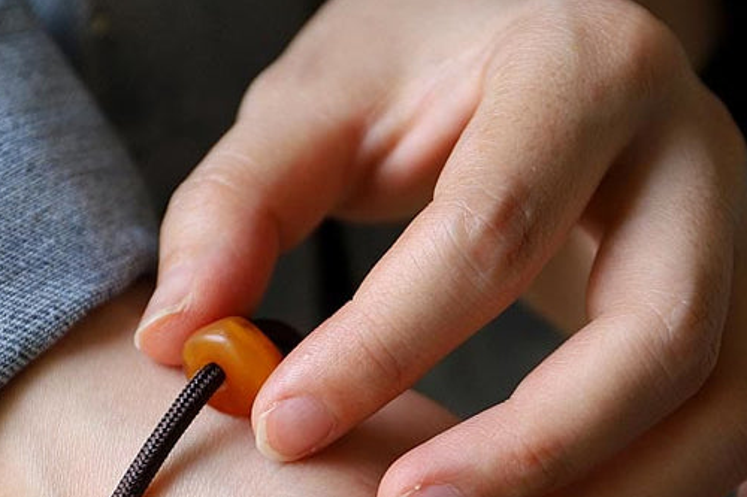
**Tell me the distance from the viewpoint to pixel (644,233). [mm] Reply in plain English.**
It's 305 millimetres away.

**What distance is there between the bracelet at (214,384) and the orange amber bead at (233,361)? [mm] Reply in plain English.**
Roughly 5 millimetres in a straight line.

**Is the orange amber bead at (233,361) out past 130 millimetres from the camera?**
yes

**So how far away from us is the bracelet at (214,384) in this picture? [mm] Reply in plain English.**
I'd estimate 296 millimetres.

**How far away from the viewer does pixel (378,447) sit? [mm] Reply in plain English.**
About 308 millimetres.

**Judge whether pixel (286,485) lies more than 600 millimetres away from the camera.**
no

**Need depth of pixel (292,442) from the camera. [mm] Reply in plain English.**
292 millimetres.

